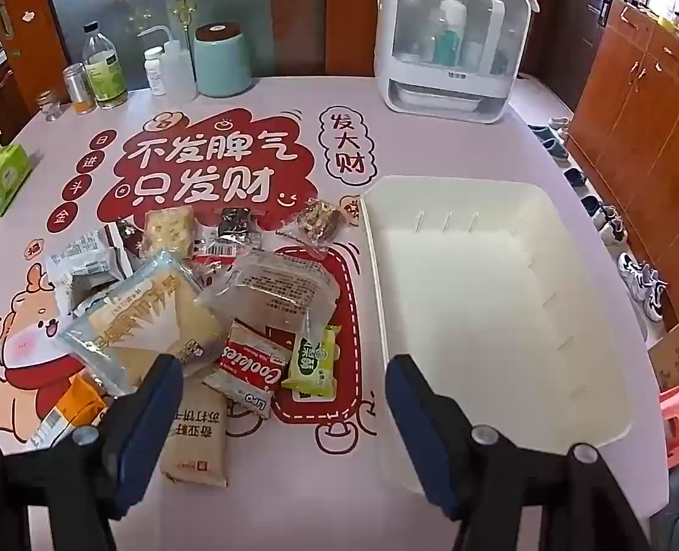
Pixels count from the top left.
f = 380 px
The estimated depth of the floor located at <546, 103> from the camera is 227.1 centimetres.
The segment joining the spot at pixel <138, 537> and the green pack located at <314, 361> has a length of 23.6 centimetres.
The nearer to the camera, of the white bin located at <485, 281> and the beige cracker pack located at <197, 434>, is the beige cracker pack.
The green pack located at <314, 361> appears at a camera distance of 33.7 centimetres.
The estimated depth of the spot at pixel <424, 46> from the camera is 52.3 centimetres.
